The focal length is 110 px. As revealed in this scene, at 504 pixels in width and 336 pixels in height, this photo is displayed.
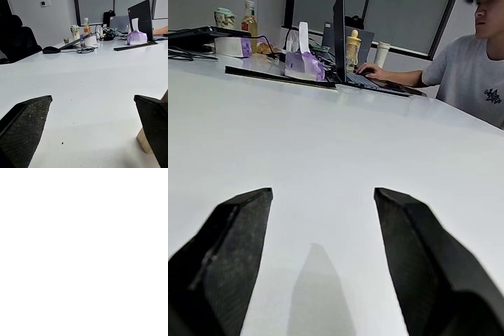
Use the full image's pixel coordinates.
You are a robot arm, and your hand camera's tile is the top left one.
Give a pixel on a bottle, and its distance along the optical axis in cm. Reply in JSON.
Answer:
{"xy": [86, 26], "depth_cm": 92.9}

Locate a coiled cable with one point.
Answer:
(85, 49)

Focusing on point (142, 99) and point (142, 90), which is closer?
point (142, 99)

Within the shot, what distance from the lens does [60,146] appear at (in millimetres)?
114

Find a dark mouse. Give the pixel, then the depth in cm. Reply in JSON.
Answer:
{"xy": [51, 50], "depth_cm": 61.8}

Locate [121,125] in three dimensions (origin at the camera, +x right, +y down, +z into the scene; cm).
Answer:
(4.7, 5.2, 12.9)

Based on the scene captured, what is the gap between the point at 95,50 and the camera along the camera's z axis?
596 millimetres

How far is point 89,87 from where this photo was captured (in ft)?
0.739

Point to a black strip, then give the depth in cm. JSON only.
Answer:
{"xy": [135, 45], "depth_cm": 58.2}

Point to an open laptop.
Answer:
(144, 15)

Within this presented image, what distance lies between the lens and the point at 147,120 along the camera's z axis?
72 mm

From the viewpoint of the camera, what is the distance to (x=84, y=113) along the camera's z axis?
6.15 inches

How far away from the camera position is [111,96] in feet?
0.613

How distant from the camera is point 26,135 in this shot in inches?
2.54

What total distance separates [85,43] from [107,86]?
617mm

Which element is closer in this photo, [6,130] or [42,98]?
[6,130]

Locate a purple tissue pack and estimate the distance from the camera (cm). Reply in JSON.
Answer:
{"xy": [136, 37], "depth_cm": 59.5}

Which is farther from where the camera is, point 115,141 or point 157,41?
point 157,41

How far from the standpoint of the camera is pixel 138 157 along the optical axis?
95 millimetres

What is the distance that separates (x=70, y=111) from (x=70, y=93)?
0.181 feet

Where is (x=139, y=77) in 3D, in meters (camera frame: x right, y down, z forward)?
(0.129, -0.015, 0.241)

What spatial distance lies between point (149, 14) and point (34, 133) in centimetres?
85.1

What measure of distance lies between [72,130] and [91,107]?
0.161 feet
